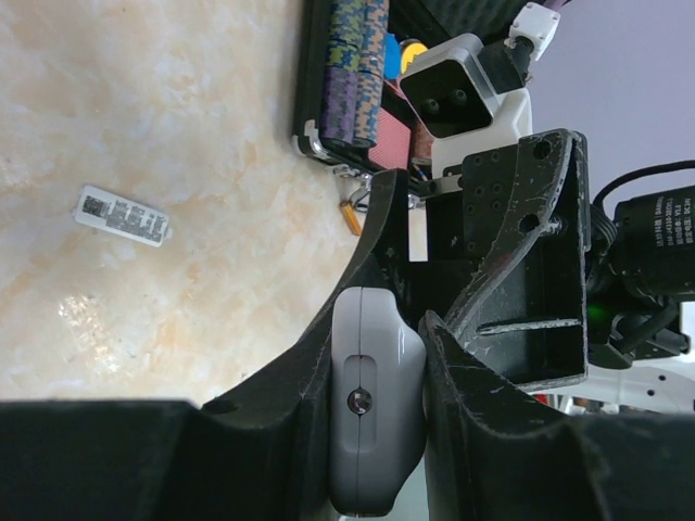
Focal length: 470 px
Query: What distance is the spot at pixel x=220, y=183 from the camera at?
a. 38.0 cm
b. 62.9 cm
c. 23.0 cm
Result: a
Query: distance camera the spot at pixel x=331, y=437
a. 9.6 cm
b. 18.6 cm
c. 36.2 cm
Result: a
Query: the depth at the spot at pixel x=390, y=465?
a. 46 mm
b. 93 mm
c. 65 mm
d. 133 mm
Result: b
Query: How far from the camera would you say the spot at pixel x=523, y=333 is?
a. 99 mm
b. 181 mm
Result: b
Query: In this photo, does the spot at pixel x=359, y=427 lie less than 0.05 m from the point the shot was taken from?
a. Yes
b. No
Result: b
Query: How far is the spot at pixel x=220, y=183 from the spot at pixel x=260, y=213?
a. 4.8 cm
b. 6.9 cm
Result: a
